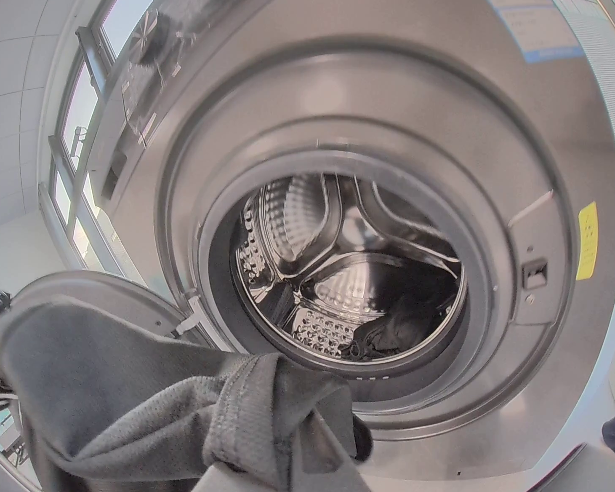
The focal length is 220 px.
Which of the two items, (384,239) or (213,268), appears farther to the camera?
(384,239)

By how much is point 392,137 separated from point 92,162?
1.393ft

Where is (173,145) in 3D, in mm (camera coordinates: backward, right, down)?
(-187, -131, -106)

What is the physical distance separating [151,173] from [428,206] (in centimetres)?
27.3

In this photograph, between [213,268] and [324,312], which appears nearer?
[213,268]

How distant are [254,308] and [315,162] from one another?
0.886ft

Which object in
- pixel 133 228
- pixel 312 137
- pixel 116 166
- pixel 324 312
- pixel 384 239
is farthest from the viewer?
pixel 324 312

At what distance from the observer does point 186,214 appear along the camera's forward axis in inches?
9.06

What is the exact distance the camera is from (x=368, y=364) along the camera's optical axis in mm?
307

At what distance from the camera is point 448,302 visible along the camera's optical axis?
1.453 ft

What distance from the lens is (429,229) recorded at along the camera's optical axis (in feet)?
1.373

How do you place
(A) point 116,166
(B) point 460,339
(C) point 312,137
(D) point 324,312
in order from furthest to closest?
(D) point 324,312 > (A) point 116,166 > (B) point 460,339 > (C) point 312,137

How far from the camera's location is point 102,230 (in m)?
1.886

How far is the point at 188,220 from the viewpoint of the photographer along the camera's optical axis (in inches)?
9.19

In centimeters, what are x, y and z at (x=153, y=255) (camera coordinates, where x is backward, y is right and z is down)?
(-27.8, -22.8, 1.0)

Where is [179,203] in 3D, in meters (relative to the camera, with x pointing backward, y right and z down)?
(-0.226, -0.145, -0.053)

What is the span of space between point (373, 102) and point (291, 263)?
0.469m

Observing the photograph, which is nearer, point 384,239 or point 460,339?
point 460,339

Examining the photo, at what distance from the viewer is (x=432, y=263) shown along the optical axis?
43.7 cm

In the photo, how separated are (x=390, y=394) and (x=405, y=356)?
2.46 inches

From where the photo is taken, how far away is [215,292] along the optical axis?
0.267m

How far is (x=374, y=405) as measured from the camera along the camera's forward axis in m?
0.233

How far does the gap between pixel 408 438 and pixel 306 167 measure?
1.196 feet
